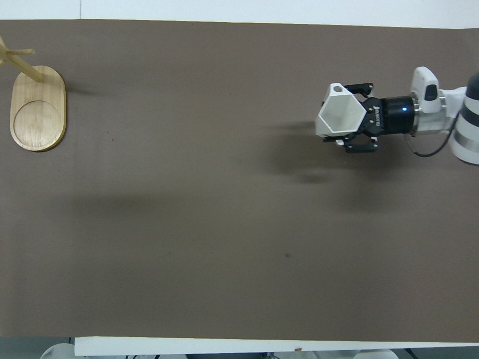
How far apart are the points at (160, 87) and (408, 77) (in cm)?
64.3
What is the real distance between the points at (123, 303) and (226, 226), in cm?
31.0
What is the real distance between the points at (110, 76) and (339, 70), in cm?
59.3
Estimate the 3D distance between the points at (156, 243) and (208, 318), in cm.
22.1
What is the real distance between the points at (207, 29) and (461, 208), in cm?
78.6
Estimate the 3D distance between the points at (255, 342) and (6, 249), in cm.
64.1
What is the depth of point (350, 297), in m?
0.83
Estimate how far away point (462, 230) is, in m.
0.85
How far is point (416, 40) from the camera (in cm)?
88.2
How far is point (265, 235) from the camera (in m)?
0.84
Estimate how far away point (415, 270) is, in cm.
84.0
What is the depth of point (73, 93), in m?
0.87
